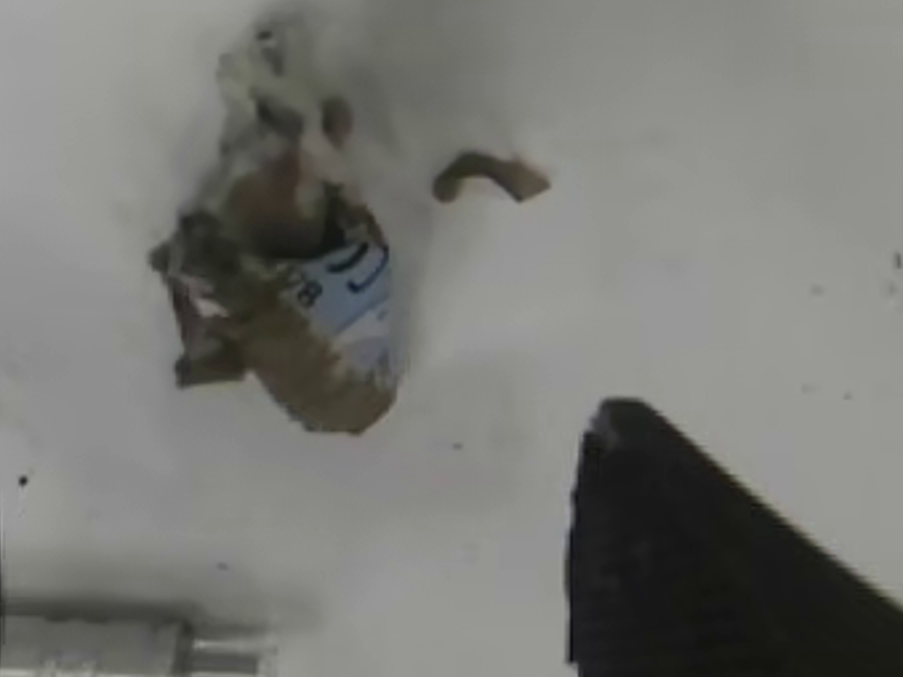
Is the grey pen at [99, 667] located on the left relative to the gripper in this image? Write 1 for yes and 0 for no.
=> 1
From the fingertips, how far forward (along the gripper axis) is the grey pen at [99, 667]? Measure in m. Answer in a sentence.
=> The approach depth from the fingertips to the grey pen at [99, 667] is about 0.028 meters.
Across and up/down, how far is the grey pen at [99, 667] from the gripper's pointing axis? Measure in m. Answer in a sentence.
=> The sideways and vertical offset from the gripper's axis to the grey pen at [99, 667] is 0.022 meters left and 0.055 meters down.
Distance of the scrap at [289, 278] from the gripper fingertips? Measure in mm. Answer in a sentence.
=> The gap between the jaw tips and the scrap at [289, 278] is about 20 millimeters.
